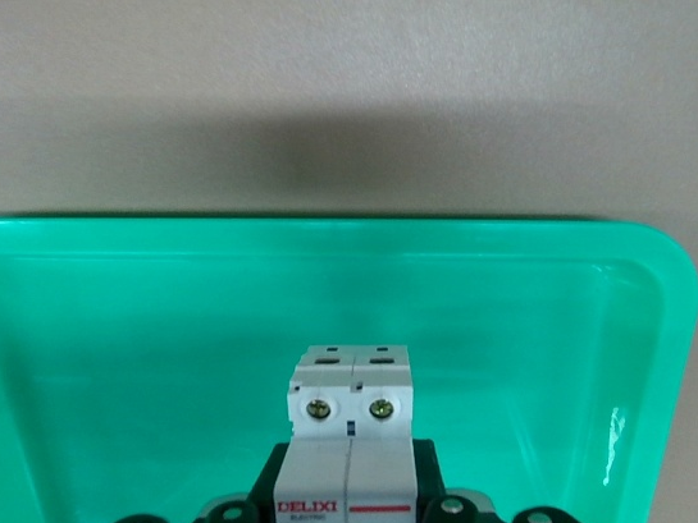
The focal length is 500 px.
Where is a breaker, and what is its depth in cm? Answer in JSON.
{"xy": [347, 477], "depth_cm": 13.0}
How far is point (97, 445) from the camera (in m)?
0.254
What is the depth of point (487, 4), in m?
0.183
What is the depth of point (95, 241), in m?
0.198
